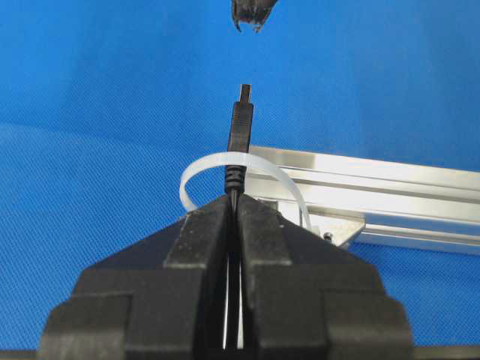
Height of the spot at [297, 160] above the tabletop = 3.0 centimetres
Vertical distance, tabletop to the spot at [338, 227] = 2.4 centimetres
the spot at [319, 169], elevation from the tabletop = 2.9 centimetres
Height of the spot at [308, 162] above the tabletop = 3.0 centimetres
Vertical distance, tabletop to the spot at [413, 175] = 3.0 centimetres
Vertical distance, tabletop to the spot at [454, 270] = 0.0 centimetres
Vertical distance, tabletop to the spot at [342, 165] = 3.0 centimetres
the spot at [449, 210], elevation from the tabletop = 2.9 centimetres
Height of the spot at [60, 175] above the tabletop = 0.0 centimetres
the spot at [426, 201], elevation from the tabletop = 3.0 centimetres
